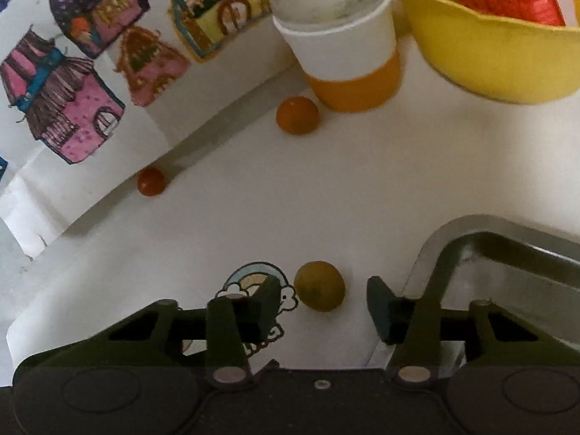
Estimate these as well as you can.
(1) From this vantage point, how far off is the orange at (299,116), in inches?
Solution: It's roughly 9.1 inches from the lens.
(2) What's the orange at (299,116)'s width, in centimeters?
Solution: I'd say 3.4 centimeters.
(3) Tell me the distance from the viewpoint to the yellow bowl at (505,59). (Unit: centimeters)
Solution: About 17.1 centimeters from the camera.
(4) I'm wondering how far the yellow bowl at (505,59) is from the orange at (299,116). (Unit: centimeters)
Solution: About 15.7 centimeters, straight-line.
